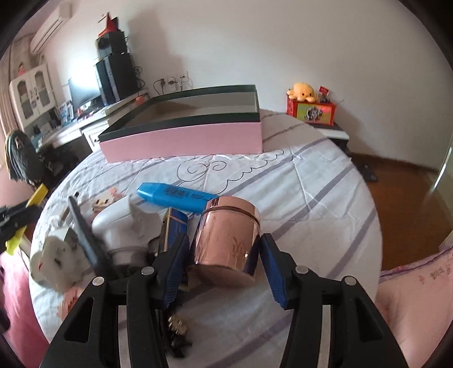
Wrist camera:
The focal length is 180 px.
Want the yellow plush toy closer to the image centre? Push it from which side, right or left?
Right.
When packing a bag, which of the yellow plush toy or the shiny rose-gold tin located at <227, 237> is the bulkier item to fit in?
The yellow plush toy.
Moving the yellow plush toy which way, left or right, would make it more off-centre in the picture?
Right.
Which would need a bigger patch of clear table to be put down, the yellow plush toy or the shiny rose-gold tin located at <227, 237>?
The yellow plush toy.
